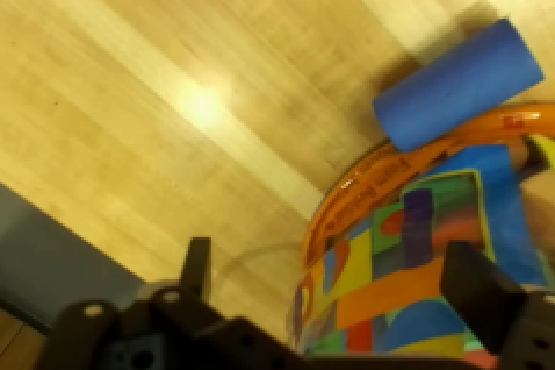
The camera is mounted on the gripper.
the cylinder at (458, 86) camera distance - 209 millimeters
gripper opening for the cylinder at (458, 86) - 35 millimeters
